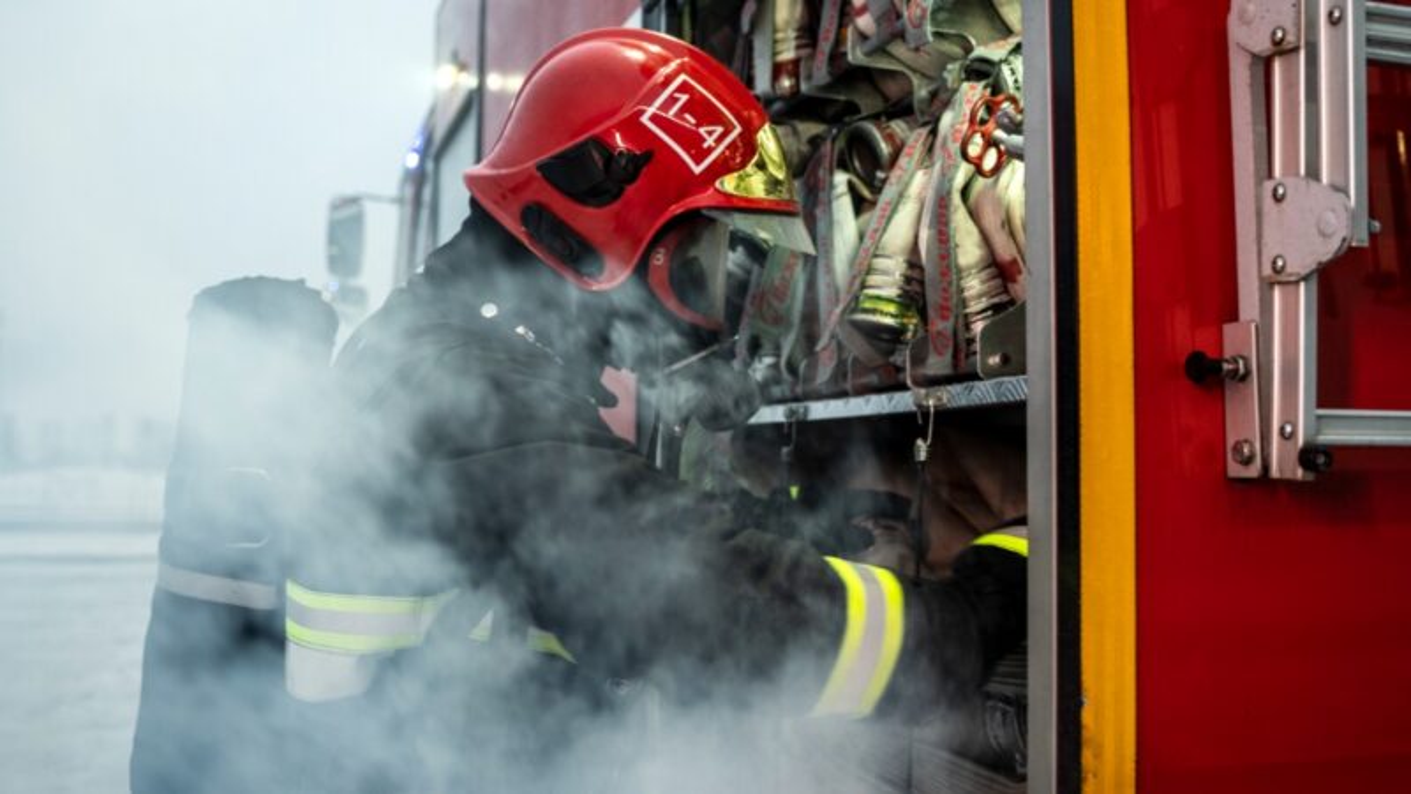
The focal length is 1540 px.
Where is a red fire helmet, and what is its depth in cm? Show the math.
Location: (632, 156)
Edges: (466, 173), (780, 145)
Apparent size = √((780 - 466)² + (173 - 145)²) = 315 px
Actual size ≈ 33.0 cm
Distance from the camera = focal length × actual size / apparent size = 1540 × 33.0 / 315 = 161.3 cm
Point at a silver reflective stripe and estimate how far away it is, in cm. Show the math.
Location: (362, 620)
Edges: (286, 613), (429, 623)
Apparent size = √((429 - 286)² + (623 - 613)²) = 143 px
Actual size ≈ 12.8 cm
Distance from the camera = focal length × actual size / apparent size = 1540 × 12.8 / 143 = 137.8 cm
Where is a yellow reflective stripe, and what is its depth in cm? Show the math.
Location: (865, 639)
Edges: (852, 717), (875, 567)
Apparent size = √((875 - 852)² + (717 - 567)²) = 152 px
Actual size ≈ 13.1 cm
Distance from the camera = focal length × actual size / apparent size = 1540 × 13.1 / 152 = 132.7 cm
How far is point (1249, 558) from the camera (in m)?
1.194
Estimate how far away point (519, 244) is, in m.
1.604
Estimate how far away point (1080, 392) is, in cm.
119.1
